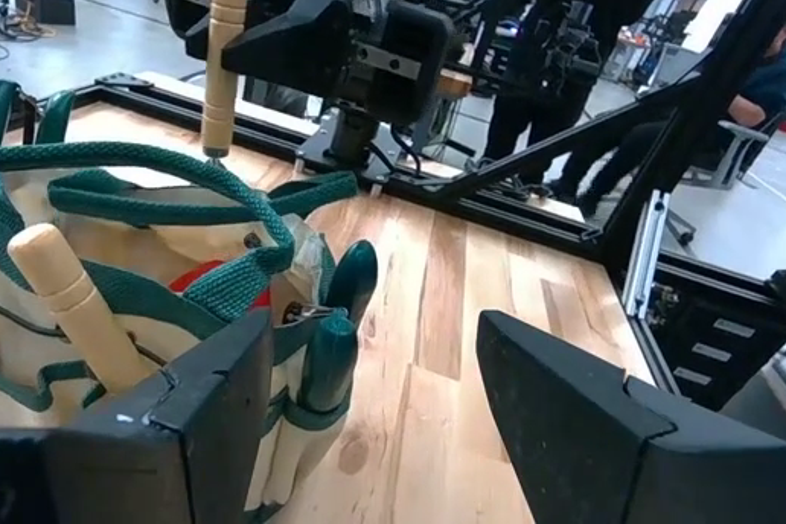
Input: What's the sideways direction that gets the gripper clear of the green loop handle seen at (227, 288)?
Output: right
Input: to bring the bag seen at (214, 239) to the pale wooden handle seen at (227, 12), closer to camera or farther from camera?
Output: farther
Input: For the pale wooden handle seen at (227, 12) to end up horizontally centred in the image, which way sideways does it need to move?
Output: right
